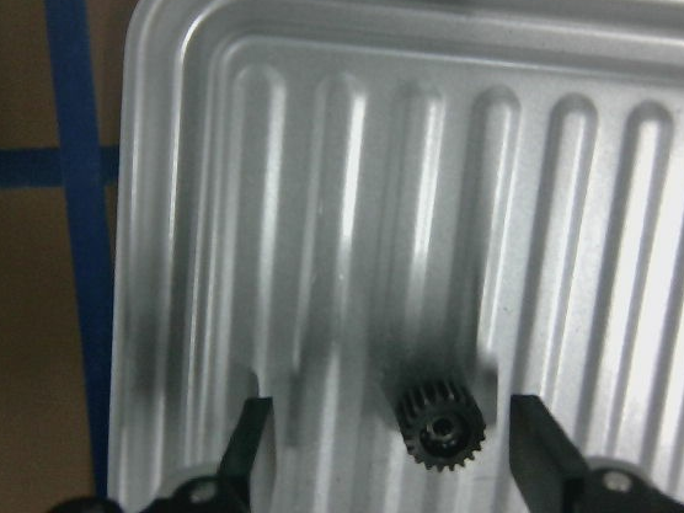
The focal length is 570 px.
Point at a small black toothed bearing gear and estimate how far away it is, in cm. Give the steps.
Location: (439, 417)
Edges: (404, 437), (479, 411)
Span in the image = √((479 − 404)² + (437 − 411)²) = 79 px
True span ≈ 2.0 cm
Depth = focal length × true span / span in the image = 570 × 2.0 / 79 = 14.4 cm
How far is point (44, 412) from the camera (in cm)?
15.6
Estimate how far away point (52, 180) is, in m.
0.15
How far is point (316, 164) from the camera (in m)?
0.15
